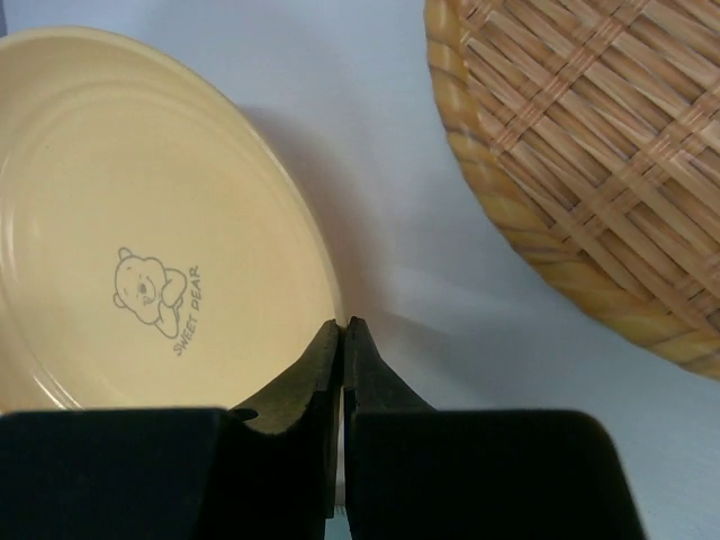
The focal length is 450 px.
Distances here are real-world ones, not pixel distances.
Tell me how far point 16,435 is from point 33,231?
8.55 inches

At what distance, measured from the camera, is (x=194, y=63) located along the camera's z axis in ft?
0.716

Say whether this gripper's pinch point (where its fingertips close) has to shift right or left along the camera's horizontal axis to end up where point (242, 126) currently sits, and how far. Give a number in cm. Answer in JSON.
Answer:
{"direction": "left", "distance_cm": 3.5}

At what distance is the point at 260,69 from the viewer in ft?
0.622

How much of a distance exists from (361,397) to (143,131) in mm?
144

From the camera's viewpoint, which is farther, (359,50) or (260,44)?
(260,44)

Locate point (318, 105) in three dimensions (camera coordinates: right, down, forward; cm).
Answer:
(-1.7, -6.5, 17.2)

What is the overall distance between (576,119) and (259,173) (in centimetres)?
10.4

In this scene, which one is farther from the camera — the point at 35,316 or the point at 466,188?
the point at 35,316

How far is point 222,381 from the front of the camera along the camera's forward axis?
0.189m

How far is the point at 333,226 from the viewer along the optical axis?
0.174 meters

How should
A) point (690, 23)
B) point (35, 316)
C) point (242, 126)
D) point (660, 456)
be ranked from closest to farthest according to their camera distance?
point (690, 23)
point (660, 456)
point (242, 126)
point (35, 316)

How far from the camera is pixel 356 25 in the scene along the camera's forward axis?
0.156 m

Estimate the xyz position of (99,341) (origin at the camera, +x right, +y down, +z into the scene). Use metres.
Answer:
(-0.126, 0.033, 0.211)

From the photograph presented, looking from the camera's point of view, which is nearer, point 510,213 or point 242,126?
point 510,213

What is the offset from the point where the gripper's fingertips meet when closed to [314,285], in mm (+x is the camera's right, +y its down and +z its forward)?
(-12, -15, 13)

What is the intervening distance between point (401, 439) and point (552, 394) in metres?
0.116

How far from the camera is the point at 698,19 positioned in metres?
0.093

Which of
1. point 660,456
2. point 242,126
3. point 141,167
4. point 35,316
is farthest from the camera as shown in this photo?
point 35,316

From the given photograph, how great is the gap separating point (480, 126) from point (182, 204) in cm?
11.9

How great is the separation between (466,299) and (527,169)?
4.9cm

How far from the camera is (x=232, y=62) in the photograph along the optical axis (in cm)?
20.1

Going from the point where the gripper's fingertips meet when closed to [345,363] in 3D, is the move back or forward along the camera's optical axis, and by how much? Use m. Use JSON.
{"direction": "back", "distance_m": 0.045}

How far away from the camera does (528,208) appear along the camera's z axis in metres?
0.112

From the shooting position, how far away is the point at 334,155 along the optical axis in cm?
17.1

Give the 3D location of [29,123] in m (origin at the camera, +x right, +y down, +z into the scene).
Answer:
(-0.135, -0.061, 0.179)

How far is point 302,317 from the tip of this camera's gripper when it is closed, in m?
0.025
